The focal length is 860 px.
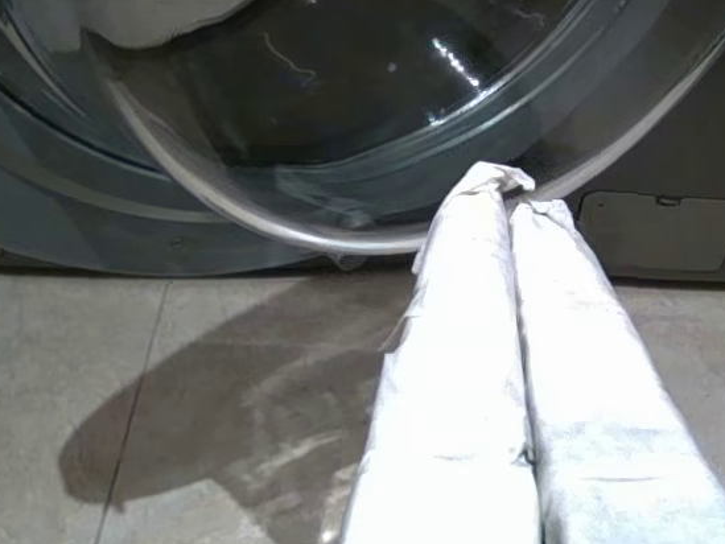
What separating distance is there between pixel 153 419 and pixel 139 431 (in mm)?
17

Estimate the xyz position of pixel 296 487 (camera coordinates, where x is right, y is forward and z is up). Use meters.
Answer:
(-0.059, 0.800, -0.195)

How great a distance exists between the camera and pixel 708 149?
29.91 inches

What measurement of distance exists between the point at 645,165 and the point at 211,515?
1.639ft

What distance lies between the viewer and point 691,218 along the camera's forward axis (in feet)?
2.722

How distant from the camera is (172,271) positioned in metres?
0.506

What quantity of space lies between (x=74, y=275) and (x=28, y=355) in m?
0.103

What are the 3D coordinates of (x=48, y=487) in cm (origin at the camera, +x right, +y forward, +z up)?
(-28.1, 80.9, -19.4)

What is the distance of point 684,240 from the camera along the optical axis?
2.804 ft

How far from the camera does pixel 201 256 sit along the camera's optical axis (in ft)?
1.671

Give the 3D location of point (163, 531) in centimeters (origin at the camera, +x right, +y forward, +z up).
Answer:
(-17.3, 78.0, -22.6)

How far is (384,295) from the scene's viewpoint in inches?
36.58

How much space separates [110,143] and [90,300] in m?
0.542

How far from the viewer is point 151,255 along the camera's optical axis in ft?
1.609

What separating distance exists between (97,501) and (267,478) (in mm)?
151

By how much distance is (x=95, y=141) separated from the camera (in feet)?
1.372

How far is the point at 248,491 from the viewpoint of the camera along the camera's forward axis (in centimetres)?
80.0
